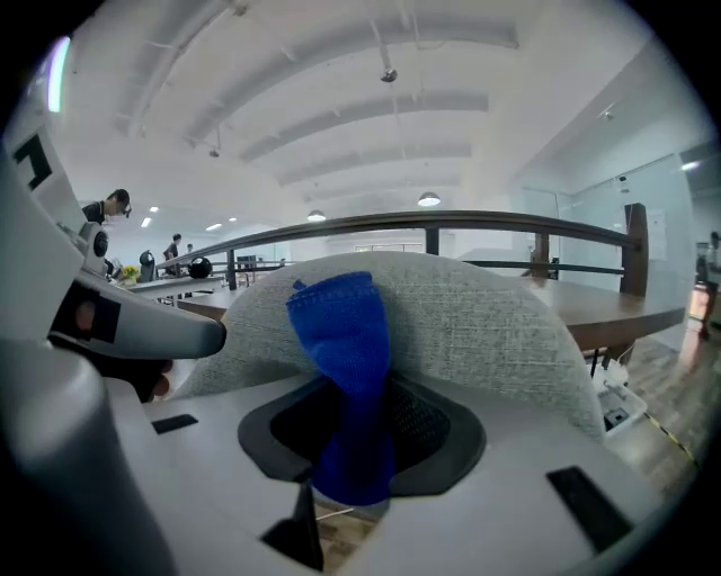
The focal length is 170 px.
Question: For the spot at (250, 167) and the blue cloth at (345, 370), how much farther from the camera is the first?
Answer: 11.4 ft.

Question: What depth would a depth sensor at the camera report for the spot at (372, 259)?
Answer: 0.4 ft.

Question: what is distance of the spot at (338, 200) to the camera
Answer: 18.7 ft.

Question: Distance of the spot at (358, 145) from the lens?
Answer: 11.1 ft.

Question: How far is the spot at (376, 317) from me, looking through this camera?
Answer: 0.3 ft.

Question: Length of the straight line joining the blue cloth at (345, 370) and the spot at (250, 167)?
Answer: 18.4 ft.

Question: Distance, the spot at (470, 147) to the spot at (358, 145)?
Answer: 8.9 ft.

